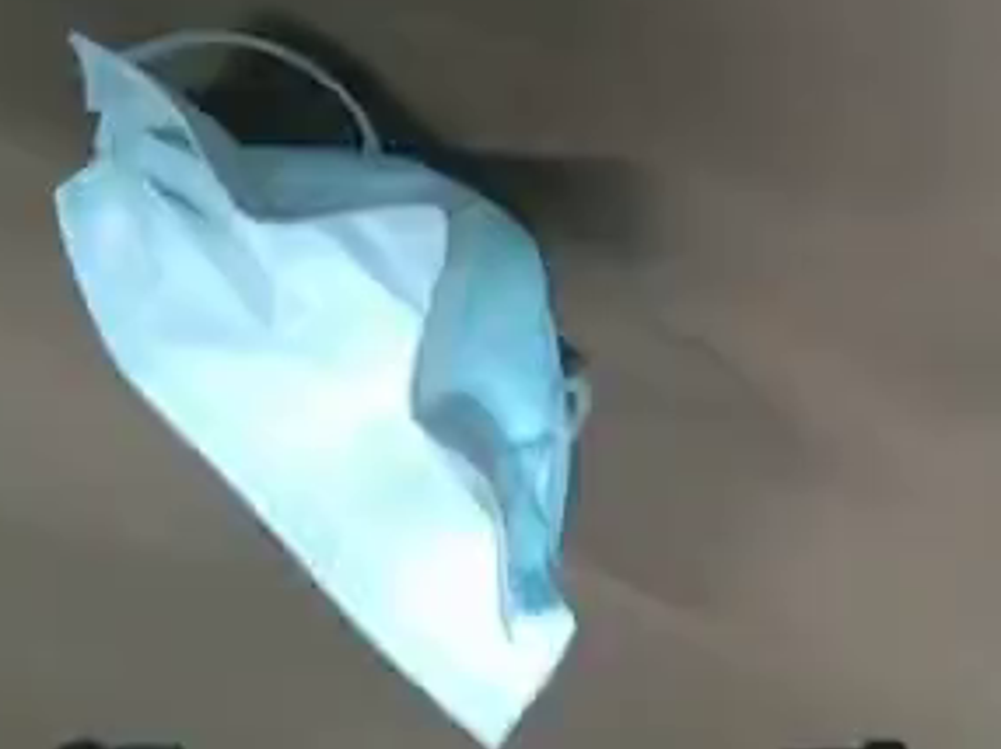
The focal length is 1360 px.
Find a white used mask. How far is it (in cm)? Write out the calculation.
Pixel: (334, 320)
Edges: (77, 37), (556, 553)
Size in pixels = sqrt((556 - 77)^2 + (553 - 37)^2) = 704 px
Physical size: about 14.2 cm
Depth = focal length * physical size / size in pixels = 1360 * 14.2 / 704 = 27.4 cm
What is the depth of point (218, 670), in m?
0.462
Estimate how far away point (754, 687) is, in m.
0.380
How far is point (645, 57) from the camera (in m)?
0.256
